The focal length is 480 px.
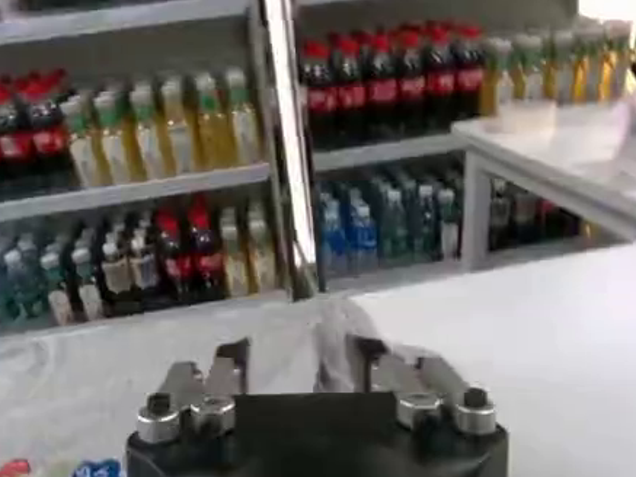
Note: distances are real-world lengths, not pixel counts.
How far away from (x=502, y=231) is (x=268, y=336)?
3.462 feet

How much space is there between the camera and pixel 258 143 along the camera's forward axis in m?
1.10

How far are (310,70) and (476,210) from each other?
0.47 m

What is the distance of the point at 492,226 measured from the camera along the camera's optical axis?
1.27 meters

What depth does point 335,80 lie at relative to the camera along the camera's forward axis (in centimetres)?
109.8

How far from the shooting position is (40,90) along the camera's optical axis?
101.3 cm

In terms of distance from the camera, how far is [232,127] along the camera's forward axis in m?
1.08

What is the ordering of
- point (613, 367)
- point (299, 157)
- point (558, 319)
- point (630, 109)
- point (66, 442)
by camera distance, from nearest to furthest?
point (66, 442) → point (613, 367) → point (558, 319) → point (630, 109) → point (299, 157)

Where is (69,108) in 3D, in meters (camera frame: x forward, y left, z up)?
(1.015, 0.540, 0.282)

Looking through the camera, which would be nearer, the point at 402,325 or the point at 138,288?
the point at 402,325

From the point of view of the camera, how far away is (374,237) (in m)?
1.22

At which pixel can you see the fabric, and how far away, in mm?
(331, 338), 359 mm

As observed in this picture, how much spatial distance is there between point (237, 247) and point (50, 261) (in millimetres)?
444

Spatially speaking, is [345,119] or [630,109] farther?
[345,119]

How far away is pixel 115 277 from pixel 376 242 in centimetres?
64.3

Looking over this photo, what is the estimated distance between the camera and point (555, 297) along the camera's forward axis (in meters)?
0.39

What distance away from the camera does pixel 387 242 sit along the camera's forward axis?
1232 mm

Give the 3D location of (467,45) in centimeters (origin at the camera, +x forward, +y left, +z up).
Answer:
(112.9, -34.1, 44.0)
